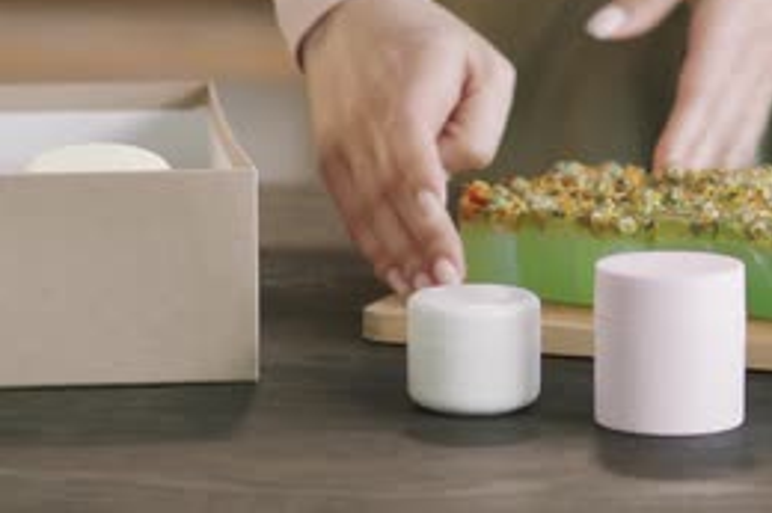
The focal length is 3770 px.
Seen from the camera, the kraft cardboard box at pixel (x=72, y=235) lies at a depth of 5.9 ft.
The object referred to as the round soap in box at pixel (x=96, y=161) is roughly 0.2 ft long.
The distance of the round soap in box at pixel (x=96, y=161) from the kraft cardboard box at pixel (x=72, y=235) is about 0.3 ft.
